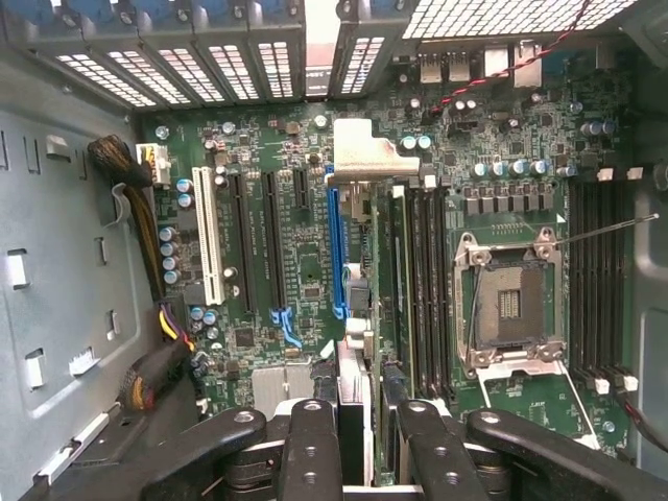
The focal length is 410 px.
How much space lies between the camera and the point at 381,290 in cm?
27.5

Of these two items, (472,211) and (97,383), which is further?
(472,211)

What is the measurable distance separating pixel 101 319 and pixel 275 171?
0.131m

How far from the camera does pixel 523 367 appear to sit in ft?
0.910

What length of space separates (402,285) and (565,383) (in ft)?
0.466

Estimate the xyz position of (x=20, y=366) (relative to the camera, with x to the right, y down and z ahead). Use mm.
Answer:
(-111, 40, 144)

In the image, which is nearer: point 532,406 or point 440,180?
point 440,180

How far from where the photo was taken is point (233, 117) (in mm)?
260

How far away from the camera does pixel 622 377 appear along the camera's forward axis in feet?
0.911

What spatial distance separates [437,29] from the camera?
21.6 centimetres

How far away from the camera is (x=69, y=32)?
14.9 centimetres

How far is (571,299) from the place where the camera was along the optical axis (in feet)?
0.933

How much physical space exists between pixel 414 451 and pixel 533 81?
0.765ft

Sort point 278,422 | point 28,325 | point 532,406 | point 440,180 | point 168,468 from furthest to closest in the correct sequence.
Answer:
point 532,406 → point 440,180 → point 28,325 → point 278,422 → point 168,468

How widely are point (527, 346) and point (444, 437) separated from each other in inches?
8.87

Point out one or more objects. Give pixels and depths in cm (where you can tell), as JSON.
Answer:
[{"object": "green motherboard", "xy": [292, 261], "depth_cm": 27.1}, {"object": "gpu", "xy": [359, 312]}, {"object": "open processor socket", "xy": [508, 304], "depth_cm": 28.2}]

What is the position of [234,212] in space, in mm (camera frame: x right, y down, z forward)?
(-63, -28, 262)

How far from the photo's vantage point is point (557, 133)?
0.894ft
